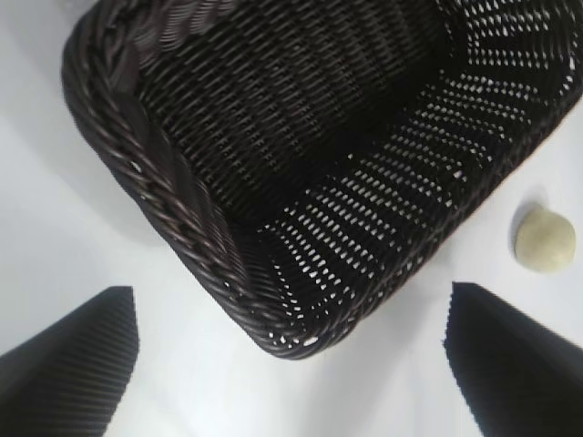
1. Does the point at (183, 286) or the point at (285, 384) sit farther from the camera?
the point at (285, 384)
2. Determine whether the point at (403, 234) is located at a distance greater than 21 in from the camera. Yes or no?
no
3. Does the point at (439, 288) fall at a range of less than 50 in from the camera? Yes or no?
yes
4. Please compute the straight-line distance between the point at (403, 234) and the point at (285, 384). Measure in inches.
around 7.7 in
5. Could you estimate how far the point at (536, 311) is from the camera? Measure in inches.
around 25.8 in
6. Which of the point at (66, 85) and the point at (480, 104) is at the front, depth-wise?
the point at (66, 85)
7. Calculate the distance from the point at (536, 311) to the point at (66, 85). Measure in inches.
around 25.8 in
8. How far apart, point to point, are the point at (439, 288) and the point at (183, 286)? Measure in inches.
around 12.6 in
